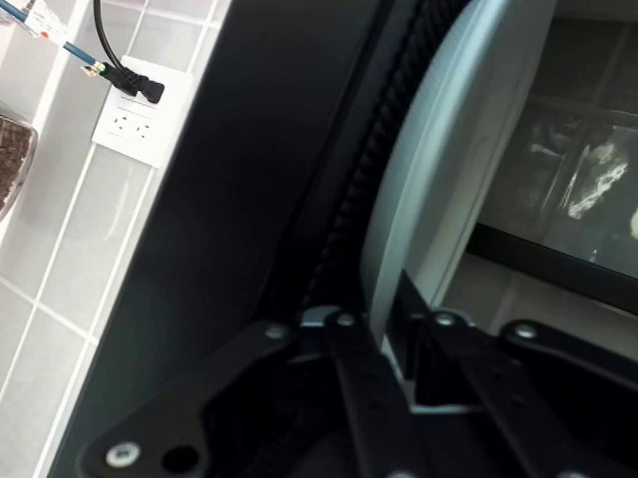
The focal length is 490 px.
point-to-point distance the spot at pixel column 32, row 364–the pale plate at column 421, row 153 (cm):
66
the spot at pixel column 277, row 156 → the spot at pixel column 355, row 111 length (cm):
3
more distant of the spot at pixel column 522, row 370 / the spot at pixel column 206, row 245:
spot at pixel column 206, row 245
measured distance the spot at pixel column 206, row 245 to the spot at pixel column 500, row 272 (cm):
35
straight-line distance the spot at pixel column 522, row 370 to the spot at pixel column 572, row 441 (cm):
3
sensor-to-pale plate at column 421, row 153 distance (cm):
14
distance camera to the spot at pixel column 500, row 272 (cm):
44
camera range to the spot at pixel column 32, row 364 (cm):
62
